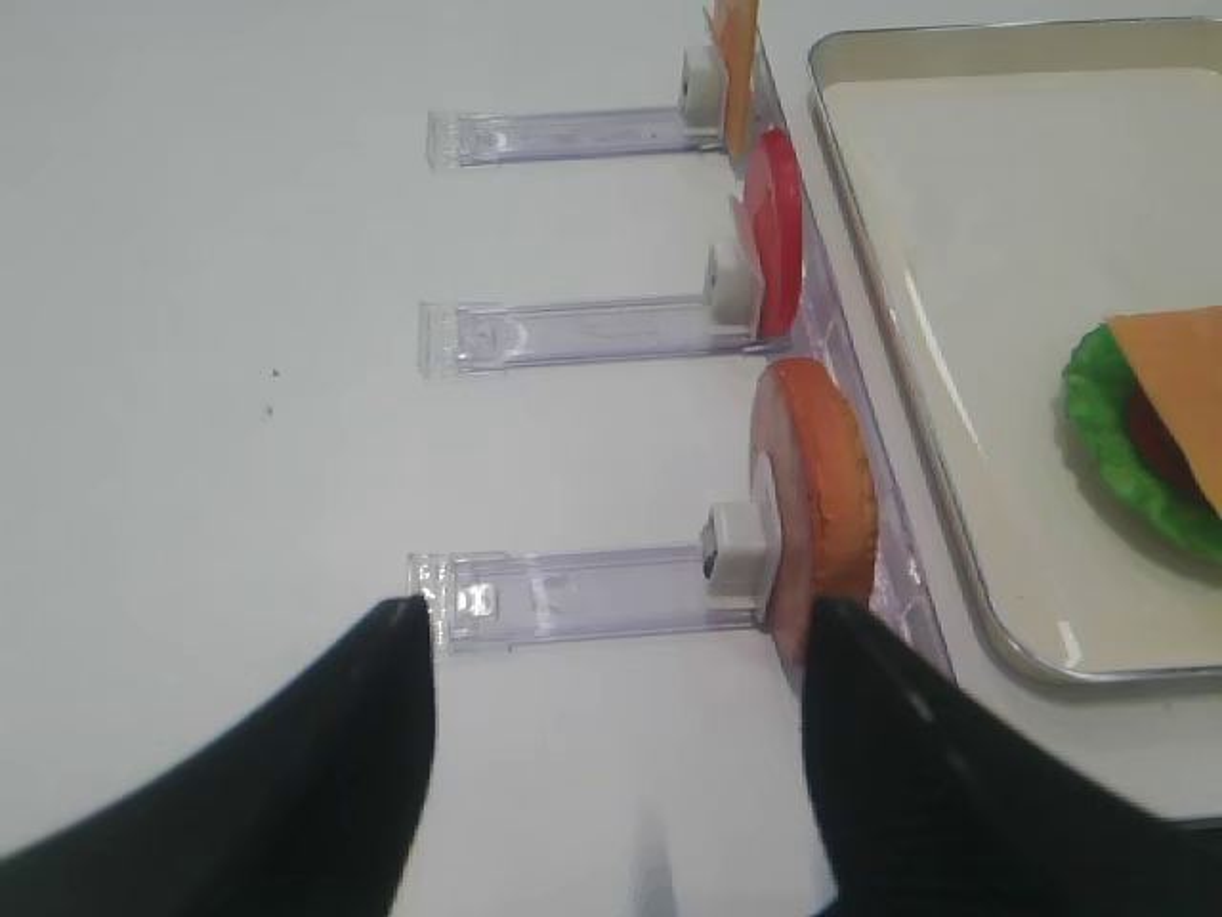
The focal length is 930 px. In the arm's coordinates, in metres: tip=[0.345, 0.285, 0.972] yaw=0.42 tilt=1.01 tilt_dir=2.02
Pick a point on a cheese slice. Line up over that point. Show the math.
Cheese slice: at (1173, 348)
Going straight down, the gripper lands at: (642, 908)
Offset right in the image ≈ 0.199 m
Offset up in the image ≈ 0.174 m
Image right, in the arm's axes = (cos(yaw), sin(yaw)) = (cos(0.42), sin(0.42)) = (0.913, 0.408)
Image up, in the arm's axes = (-sin(yaw), cos(yaw)) = (-0.408, 0.913)
Move = offset right × image right + offset up × image up = 0.199 × (0.913, 0.408) + 0.174 × (-0.408, 0.913) = (0.111, 0.240) m
Target = tip + move = (0.345, 0.285) + (0.111, 0.240) = (0.456, 0.525) m
Length of the move = √(0.111² + 0.240²) = 0.264 m
Lined up already (within 0.02 m)? 0.264 ≥ 0.02, so no
